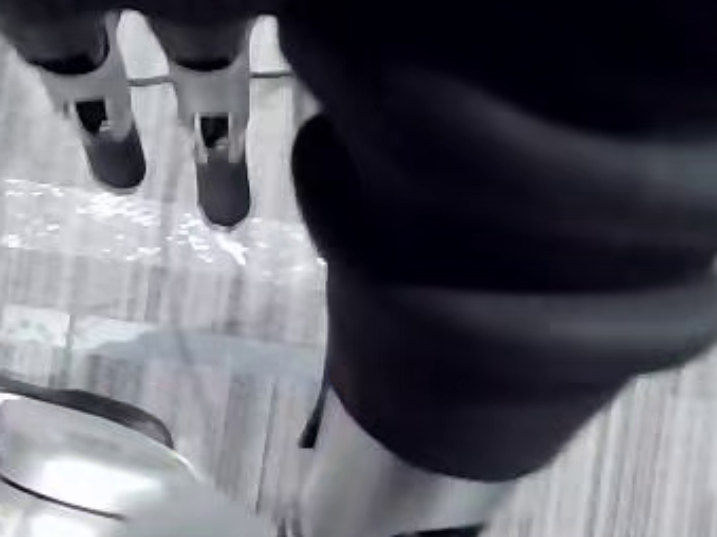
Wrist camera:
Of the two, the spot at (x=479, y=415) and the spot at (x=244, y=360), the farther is the spot at (x=244, y=360).
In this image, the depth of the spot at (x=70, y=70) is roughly 10.8 centimeters.
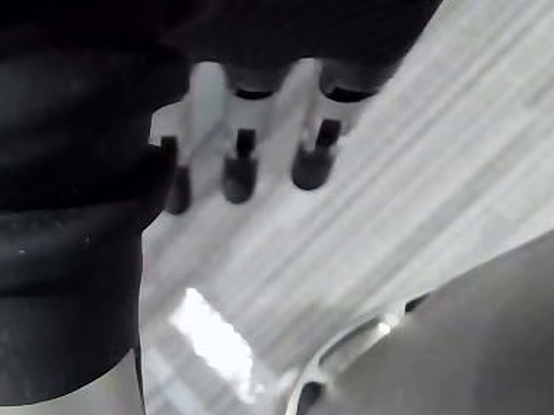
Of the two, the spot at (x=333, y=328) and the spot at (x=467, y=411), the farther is the spot at (x=333, y=328).
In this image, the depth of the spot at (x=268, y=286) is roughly 60.6 centimeters.
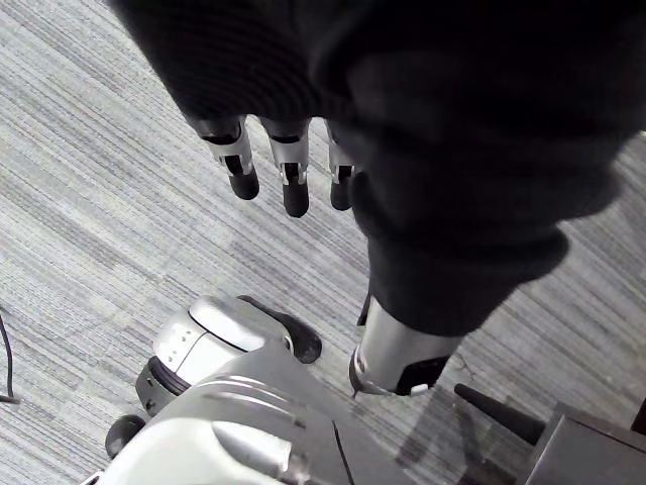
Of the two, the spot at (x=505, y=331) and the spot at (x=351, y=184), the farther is the spot at (x=505, y=331).
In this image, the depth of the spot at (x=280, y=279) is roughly 57.6 centimeters.
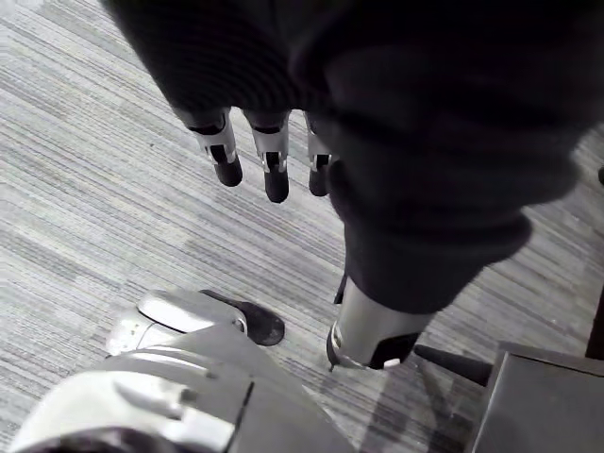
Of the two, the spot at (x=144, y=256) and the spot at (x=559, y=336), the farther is the spot at (x=559, y=336).
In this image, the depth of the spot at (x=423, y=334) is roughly 63.6 centimeters.
